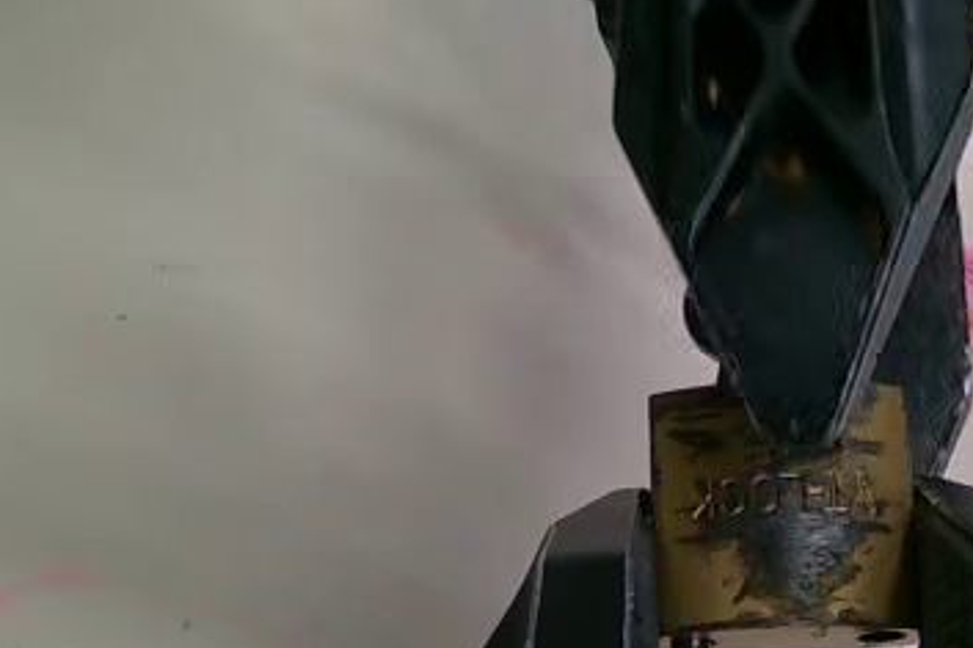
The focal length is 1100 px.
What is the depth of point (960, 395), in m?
0.135
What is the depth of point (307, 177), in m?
0.216
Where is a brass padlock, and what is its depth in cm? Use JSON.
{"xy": [781, 539], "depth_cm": 9.1}
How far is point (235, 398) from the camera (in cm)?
19.0
